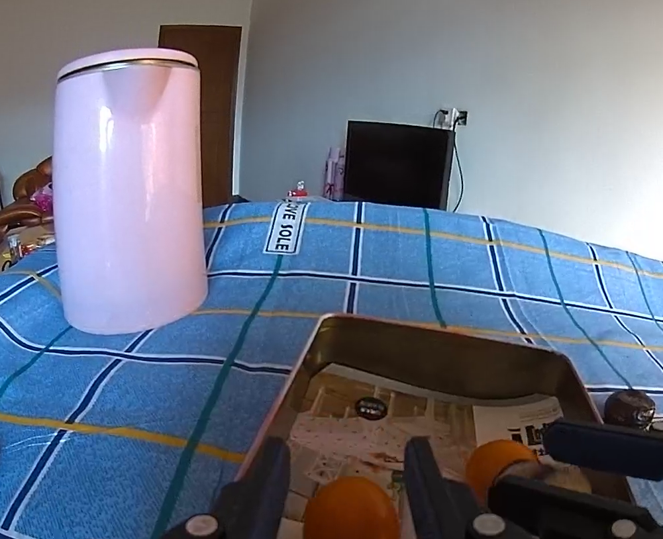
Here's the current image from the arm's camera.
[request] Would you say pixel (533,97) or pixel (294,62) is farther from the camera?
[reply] Pixel (294,62) is further away.
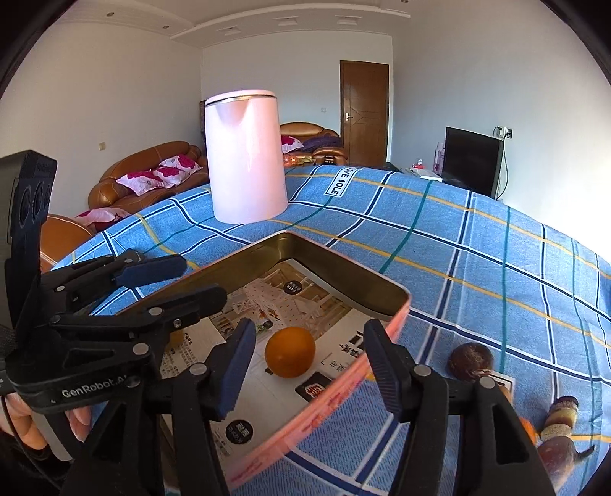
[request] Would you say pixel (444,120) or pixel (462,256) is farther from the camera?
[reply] Pixel (444,120) is further away.
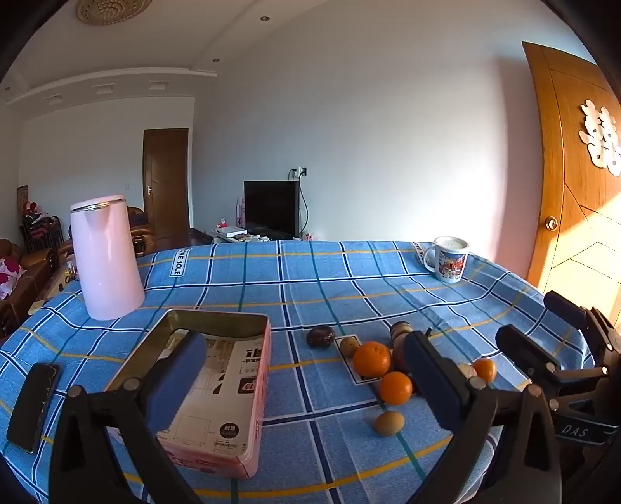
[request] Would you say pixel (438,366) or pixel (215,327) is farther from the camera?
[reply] Pixel (215,327) is further away.
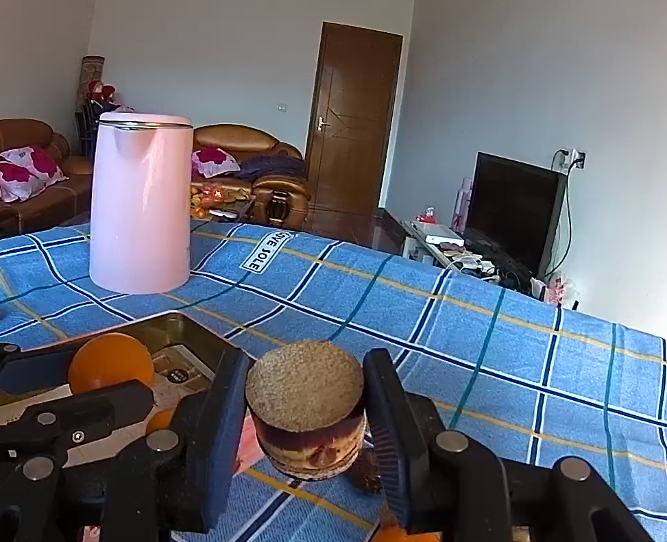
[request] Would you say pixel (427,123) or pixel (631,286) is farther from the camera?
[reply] Pixel (427,123) is further away.
